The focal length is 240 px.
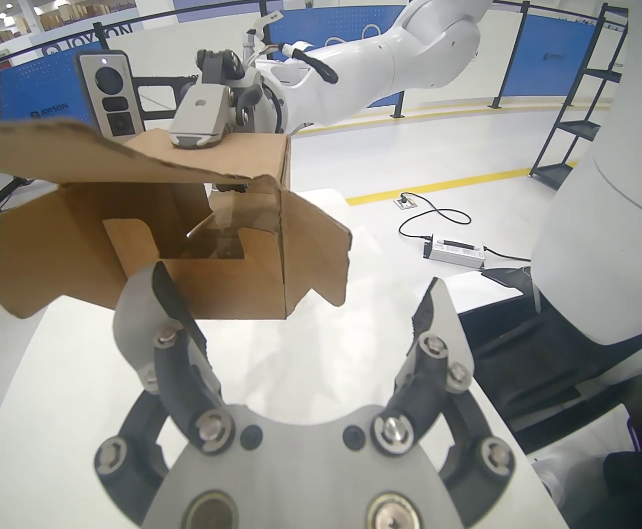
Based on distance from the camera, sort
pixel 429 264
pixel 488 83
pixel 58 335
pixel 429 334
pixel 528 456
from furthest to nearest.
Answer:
pixel 488 83, pixel 429 264, pixel 528 456, pixel 58 335, pixel 429 334

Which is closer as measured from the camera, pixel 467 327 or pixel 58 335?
pixel 58 335

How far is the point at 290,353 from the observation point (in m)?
0.317

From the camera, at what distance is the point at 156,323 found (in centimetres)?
8.4

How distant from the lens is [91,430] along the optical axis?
25.5cm

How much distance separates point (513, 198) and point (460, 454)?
213.2 cm

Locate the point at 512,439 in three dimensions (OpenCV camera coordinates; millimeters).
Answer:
(219, 181, 235)

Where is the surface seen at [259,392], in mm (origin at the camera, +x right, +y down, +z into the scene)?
(-57, 148, 284)

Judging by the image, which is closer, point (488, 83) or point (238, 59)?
point (238, 59)

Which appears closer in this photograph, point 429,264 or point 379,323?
point 379,323

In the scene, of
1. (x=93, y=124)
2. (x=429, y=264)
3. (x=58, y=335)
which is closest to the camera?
(x=93, y=124)

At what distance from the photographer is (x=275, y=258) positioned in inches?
4.11

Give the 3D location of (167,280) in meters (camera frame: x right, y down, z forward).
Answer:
(-0.059, 0.005, 0.101)

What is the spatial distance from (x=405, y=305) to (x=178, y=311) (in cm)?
34.0

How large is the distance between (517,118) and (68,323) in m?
4.189

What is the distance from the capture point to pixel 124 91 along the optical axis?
16.7cm

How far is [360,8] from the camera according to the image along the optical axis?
6.967 ft

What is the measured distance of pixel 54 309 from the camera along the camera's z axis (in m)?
0.376

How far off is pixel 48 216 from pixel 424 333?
13.8 centimetres

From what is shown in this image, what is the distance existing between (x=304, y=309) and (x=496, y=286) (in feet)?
2.066

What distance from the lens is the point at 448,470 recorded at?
64 millimetres

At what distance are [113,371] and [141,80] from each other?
33.7 centimetres

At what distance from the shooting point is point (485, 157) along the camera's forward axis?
204.1cm
